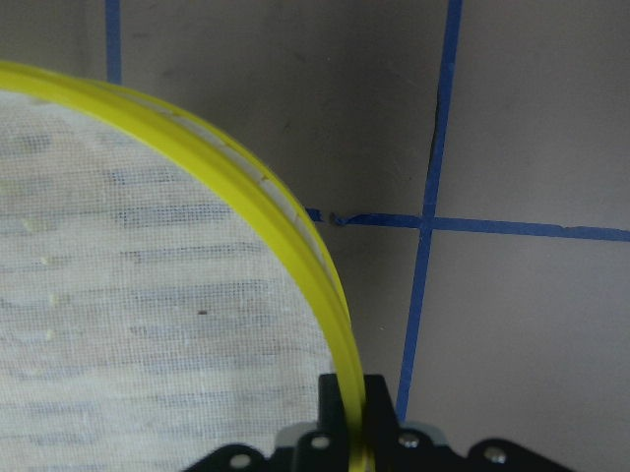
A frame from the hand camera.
<question>Find the depth of the point at [281, 272]. I need it in inches.</question>
<answer>6.4</answer>
<question>Is the point at [7, 420] more in the foreground than the point at [110, 100]?</question>
<answer>no</answer>
<question>So how far away from us is the point at [337, 386] in this picture in inches?</question>
<answer>5.8</answer>
<question>What's the length of the vector from the point at [281, 272] to the point at [476, 202] in inches?</question>
<answer>9.5</answer>
